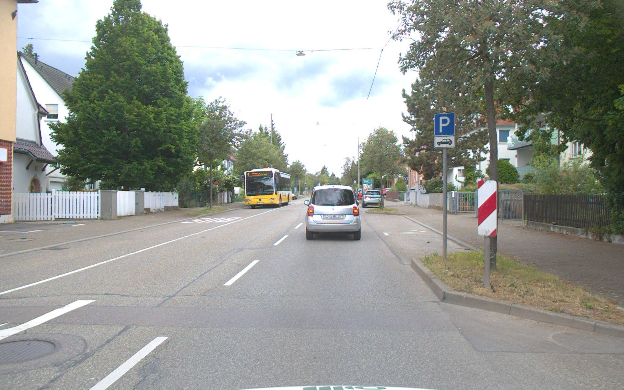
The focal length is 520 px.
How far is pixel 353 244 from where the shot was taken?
45.6 ft

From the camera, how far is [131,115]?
98.2 feet

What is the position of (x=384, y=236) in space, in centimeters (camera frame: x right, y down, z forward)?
(211, 132, 1631)

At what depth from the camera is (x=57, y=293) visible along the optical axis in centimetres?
789

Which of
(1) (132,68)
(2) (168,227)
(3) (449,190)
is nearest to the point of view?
(2) (168,227)

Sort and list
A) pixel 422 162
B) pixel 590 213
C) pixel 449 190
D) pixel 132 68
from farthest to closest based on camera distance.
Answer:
pixel 422 162
pixel 449 190
pixel 132 68
pixel 590 213

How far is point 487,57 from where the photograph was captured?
7796 mm

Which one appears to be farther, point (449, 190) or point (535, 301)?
point (449, 190)

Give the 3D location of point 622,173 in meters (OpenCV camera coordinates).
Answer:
(6.92, -0.41, 11.89)

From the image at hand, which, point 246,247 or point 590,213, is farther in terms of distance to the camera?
point 590,213

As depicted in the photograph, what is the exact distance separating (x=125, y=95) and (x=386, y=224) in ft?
57.1

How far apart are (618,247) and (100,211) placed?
21.4 m

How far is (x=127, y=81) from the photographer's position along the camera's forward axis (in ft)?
92.8

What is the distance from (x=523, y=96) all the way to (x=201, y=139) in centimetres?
2532

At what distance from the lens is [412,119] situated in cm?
4211

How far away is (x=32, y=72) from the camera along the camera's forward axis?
138 ft

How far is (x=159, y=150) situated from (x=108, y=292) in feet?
78.0

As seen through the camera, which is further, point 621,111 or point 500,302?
point 621,111

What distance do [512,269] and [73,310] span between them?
6.59 metres

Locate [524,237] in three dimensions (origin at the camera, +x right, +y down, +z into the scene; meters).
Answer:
(6.00, 1.25, 15.23)

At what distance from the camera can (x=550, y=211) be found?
17265 mm

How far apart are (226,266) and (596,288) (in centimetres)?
651

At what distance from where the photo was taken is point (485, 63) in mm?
8006
